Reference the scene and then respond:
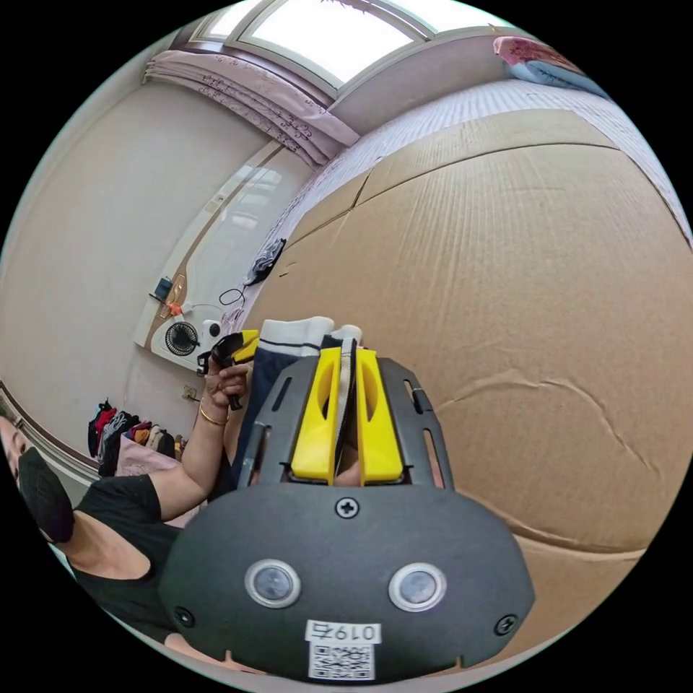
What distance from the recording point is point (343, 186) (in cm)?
85.0

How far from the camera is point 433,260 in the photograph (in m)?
0.265

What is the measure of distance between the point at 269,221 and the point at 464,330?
246.2cm

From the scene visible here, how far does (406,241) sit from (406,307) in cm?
15.1

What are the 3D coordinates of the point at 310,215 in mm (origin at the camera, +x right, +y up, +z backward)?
(-207, 799, -1031)

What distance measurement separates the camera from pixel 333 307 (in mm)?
412

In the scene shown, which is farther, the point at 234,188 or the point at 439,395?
the point at 234,188

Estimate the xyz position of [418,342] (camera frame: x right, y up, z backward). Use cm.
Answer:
(8.7, 1.1, -23.5)

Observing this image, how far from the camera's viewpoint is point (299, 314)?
0.530m

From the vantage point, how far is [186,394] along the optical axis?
1696 mm

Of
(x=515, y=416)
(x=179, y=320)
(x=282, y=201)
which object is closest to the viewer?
(x=515, y=416)

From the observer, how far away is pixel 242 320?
44.98 inches

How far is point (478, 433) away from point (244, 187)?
2787mm

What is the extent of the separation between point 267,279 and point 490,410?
1177 mm

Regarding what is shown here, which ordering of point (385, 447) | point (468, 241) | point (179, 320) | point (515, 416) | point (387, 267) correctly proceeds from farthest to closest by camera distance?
point (179, 320) → point (387, 267) → point (468, 241) → point (515, 416) → point (385, 447)

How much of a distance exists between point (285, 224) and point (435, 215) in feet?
5.559

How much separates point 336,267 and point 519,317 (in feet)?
1.385

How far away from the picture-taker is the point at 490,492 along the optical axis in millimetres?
116

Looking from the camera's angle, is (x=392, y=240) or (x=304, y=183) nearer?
(x=392, y=240)

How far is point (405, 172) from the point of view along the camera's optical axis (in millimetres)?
443

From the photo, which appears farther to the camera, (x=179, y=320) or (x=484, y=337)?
(x=179, y=320)

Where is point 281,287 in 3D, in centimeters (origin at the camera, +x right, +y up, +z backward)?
(-25.8, 25.7, -77.2)

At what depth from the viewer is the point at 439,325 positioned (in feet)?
0.730
